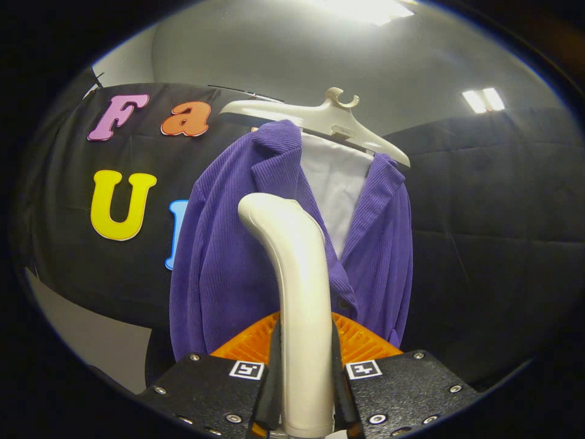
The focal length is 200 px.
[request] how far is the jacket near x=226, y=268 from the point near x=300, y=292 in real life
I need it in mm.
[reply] About 127 millimetres.
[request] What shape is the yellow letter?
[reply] A letter U
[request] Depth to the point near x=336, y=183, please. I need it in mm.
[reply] About 274 millimetres.
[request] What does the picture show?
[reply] A gripper holds a curved cream-white object in front of a purple jacket on a pale hanger, with colourful letters on a black cloth behind.
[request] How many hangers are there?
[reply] There is one hanger.
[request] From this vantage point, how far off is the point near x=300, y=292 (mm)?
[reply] About 105 millimetres.
